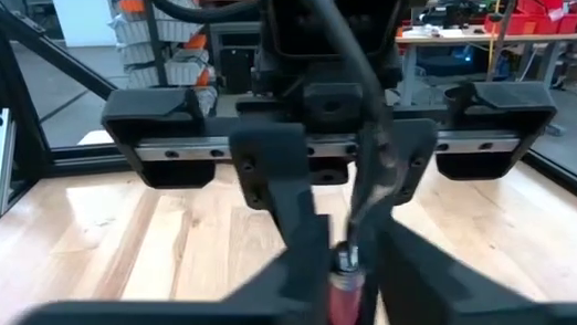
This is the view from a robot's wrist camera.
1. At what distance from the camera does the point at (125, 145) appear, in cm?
15.4
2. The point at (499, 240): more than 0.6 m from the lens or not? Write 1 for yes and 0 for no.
0
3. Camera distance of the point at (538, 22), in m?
2.209
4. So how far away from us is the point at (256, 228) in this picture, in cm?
40.3
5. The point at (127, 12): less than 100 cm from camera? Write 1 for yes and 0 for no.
0
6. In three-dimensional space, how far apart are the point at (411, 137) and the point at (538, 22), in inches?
109.1
